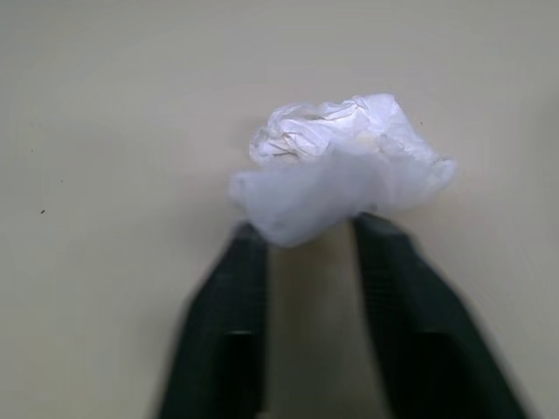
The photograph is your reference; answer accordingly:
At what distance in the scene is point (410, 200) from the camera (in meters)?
0.099

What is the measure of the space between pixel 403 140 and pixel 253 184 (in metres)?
0.051

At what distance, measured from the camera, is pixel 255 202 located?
0.287 feet

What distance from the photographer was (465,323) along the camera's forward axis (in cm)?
6.3

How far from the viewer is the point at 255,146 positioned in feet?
0.396

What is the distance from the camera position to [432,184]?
0.327 ft

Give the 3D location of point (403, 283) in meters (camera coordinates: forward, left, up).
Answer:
(0.067, -0.024, -0.014)

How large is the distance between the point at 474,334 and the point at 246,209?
5.5 cm

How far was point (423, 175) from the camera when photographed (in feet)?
0.325

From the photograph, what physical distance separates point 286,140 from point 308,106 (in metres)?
0.016

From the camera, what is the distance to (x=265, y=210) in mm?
86

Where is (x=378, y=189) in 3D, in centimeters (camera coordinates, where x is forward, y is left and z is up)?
(9.3, -2.7, 0.5)

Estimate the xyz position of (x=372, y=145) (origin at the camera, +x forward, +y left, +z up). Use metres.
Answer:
(0.107, -0.029, 0.020)

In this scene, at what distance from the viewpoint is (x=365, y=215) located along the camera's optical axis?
3.34 inches

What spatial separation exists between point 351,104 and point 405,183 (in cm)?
3.6

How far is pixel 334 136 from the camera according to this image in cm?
11.0

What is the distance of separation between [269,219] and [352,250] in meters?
0.037
